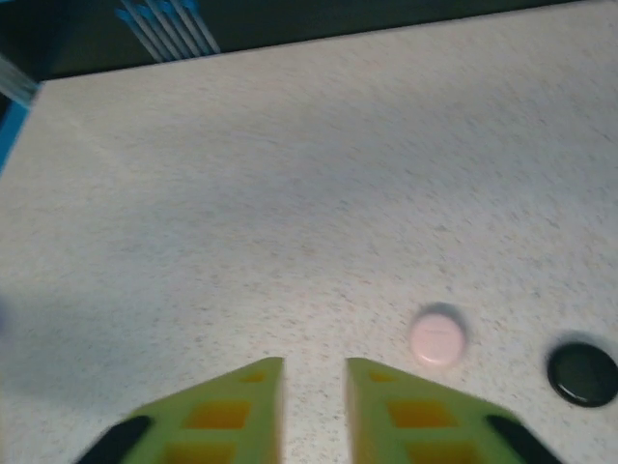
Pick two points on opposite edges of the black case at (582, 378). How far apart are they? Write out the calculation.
Real size: about 4.7 cm
Edges: (582, 342), (582, 406)
Apparent size = 406 - 342 = 64 px
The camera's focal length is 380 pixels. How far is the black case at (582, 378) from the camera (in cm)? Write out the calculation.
Depth = focal length * real size / apparent size = 380 * 4.7 / 64 = 27.9 cm
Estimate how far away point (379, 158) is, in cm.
43.2
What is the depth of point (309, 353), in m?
0.374
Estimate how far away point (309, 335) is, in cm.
38.0
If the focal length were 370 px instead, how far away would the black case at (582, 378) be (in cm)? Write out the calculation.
Depth = focal length * real size / apparent size = 370 * 4.7 / 64 = 27.2 cm
